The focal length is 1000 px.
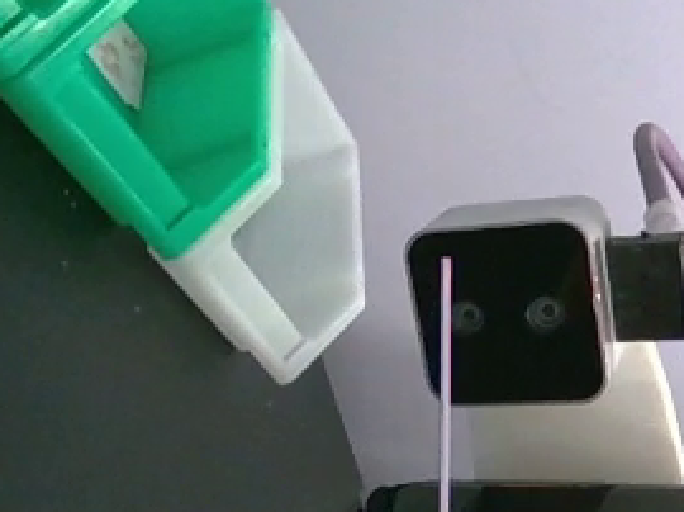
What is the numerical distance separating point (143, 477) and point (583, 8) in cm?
46.6

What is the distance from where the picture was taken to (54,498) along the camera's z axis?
39.7 cm

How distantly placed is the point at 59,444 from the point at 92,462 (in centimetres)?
2.1

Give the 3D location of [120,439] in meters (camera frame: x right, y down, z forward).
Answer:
(-0.099, 0.083, 0.453)

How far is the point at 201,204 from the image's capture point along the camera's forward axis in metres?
0.49

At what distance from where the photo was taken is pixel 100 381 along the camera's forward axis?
45.3 centimetres

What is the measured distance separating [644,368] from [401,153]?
560mm

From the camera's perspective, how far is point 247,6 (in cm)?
58.4

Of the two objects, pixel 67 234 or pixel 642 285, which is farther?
pixel 67 234

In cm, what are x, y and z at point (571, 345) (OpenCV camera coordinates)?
(4.9, 1.9, 21.0)

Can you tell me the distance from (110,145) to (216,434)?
0.565 ft

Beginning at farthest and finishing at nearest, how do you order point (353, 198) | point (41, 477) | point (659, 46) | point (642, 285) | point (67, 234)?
point (659, 46)
point (353, 198)
point (67, 234)
point (41, 477)
point (642, 285)

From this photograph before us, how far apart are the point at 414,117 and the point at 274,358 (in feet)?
0.89

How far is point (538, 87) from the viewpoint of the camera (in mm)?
733

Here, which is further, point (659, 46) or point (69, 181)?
point (659, 46)

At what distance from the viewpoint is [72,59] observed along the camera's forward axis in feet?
1.38

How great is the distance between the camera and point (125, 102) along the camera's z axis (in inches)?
21.89

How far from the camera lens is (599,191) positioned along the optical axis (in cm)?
72.3

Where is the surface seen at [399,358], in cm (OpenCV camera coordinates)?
(4.5, 8.0, 76.8)

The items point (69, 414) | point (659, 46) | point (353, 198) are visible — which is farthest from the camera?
point (659, 46)

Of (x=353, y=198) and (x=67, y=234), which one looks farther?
(x=353, y=198)

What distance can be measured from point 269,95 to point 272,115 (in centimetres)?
1.3

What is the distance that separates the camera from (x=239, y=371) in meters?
0.59
